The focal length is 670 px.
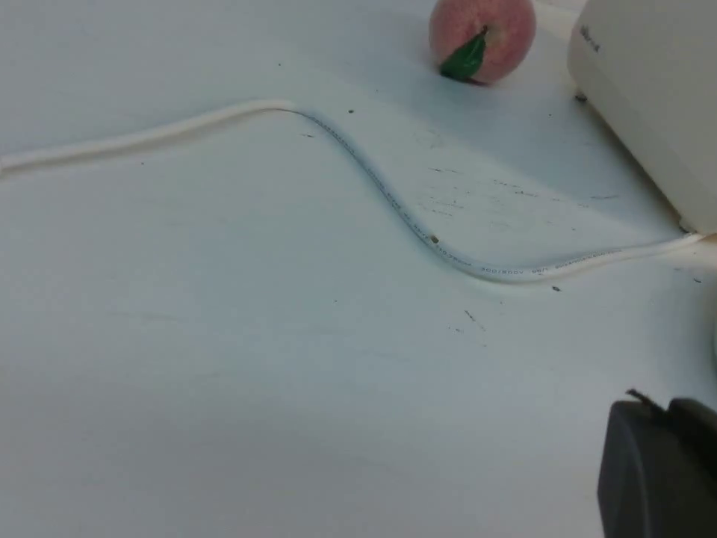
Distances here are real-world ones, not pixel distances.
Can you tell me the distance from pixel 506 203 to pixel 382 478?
0.201m

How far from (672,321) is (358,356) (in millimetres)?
173

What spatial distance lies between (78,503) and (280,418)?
0.216ft

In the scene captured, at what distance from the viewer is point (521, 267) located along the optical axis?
0.334m

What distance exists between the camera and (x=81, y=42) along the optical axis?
38.1 centimetres

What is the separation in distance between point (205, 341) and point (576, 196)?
253 mm

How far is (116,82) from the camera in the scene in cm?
36.1

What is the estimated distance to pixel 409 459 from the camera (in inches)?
9.19

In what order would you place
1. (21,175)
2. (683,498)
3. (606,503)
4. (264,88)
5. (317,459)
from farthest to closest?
(264,88), (21,175), (317,459), (606,503), (683,498)

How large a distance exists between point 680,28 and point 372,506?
13.31 inches

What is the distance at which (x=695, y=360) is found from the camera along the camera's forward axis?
12.38 inches

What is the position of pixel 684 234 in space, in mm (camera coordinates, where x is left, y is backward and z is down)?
(-199, -403, -21)

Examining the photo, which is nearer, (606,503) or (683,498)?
(683,498)

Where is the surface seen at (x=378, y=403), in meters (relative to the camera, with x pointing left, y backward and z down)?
(-0.007, -0.248, 0.050)

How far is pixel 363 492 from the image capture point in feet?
0.721

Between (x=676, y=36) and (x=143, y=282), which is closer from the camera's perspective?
(x=143, y=282)

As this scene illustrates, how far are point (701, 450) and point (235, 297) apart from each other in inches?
7.98

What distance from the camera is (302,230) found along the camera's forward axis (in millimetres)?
313

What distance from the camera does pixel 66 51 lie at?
1.214 ft

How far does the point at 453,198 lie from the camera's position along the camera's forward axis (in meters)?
0.367

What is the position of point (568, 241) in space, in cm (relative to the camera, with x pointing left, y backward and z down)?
(-11.5, -36.4, -1.5)

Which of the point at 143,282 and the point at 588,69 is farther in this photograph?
the point at 588,69

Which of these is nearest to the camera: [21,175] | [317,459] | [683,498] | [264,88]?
[683,498]
